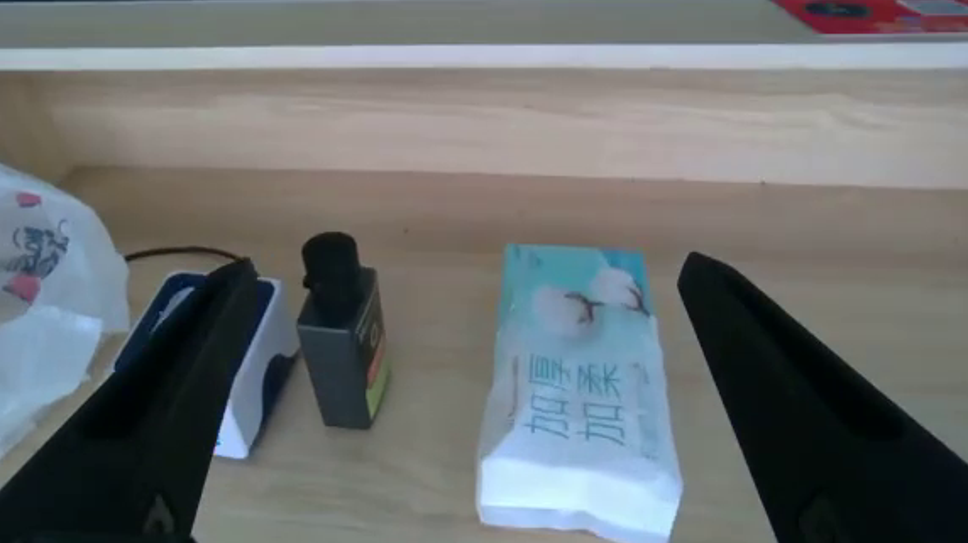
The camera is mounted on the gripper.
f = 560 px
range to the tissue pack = 33 centimeters
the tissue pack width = 11 centimeters
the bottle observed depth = 34 centimeters
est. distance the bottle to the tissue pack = 15 centimeters
